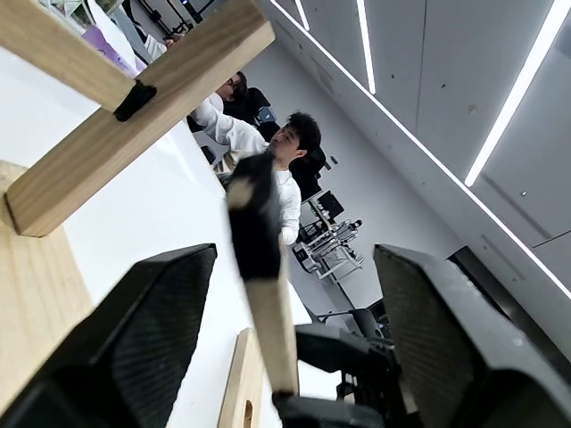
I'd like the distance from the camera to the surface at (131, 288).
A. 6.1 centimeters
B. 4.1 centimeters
A.
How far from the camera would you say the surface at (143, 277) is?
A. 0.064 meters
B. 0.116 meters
A.
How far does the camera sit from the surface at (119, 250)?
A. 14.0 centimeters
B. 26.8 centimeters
B.
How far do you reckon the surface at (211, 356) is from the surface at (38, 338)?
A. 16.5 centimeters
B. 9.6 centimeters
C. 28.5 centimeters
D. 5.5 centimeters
A.
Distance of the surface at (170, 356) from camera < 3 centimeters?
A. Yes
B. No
B.
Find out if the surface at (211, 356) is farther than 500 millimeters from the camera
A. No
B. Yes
A.
